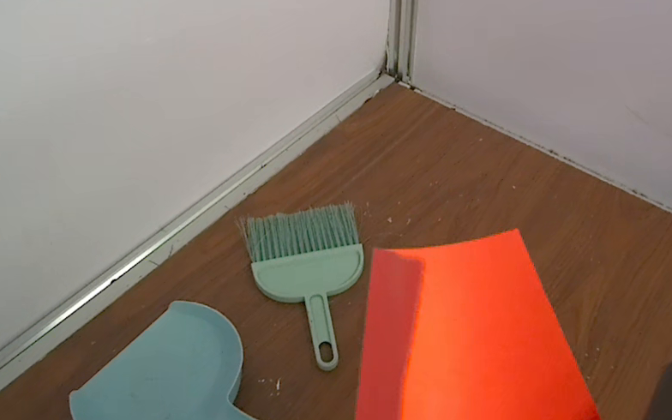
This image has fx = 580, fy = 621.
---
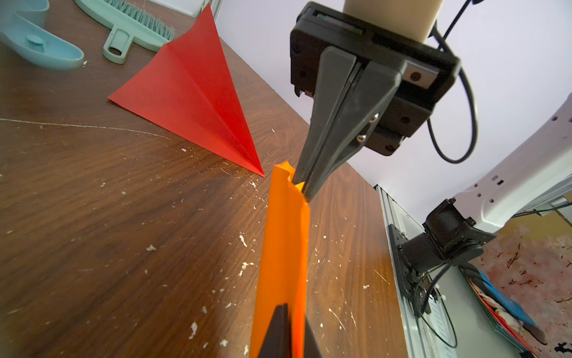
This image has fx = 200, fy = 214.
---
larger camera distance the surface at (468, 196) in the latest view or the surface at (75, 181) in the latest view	the surface at (468, 196) in the latest view
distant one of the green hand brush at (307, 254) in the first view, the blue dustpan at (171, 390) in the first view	the green hand brush
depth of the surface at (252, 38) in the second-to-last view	0.640 m
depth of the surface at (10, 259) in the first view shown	0.538 m
